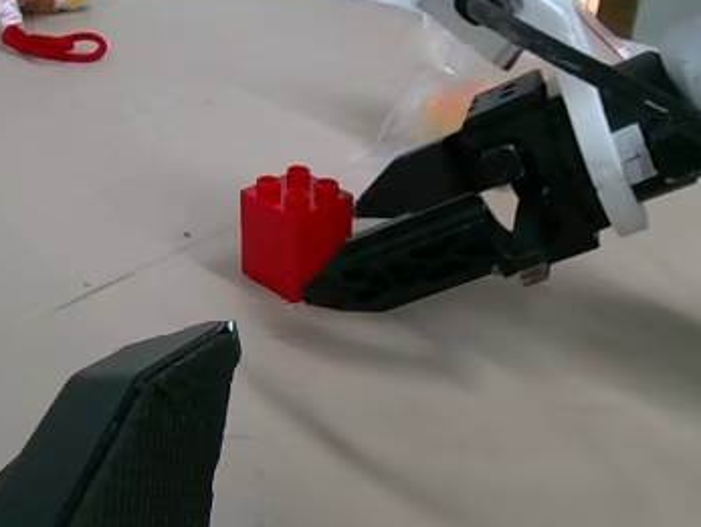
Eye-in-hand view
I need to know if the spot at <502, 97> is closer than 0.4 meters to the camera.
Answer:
Yes.
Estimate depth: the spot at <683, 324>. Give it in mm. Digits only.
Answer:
308
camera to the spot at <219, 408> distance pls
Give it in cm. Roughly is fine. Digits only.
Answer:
10
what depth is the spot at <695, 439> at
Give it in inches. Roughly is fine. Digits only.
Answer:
10
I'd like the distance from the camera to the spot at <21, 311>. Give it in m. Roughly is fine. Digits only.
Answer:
0.31
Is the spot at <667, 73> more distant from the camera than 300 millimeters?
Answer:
No.
